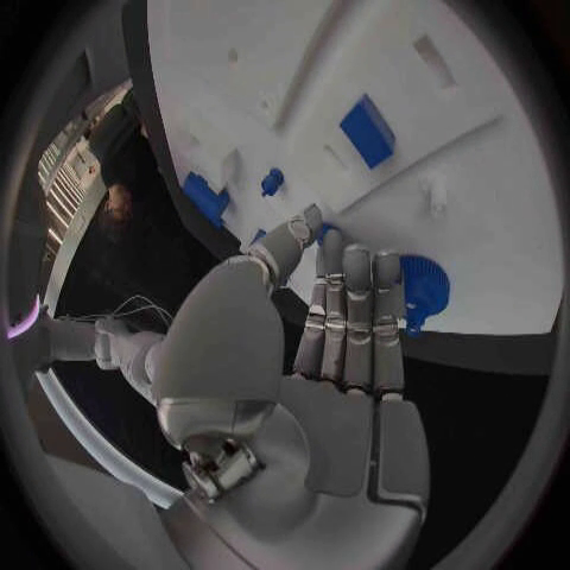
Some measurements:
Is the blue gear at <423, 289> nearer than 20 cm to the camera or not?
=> yes
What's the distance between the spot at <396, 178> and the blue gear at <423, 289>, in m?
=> 0.068 m
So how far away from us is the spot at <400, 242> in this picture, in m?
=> 0.103 m
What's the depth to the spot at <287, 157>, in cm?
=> 10.6 cm
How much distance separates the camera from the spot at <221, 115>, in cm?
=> 10.0 cm
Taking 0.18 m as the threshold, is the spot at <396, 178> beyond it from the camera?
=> no
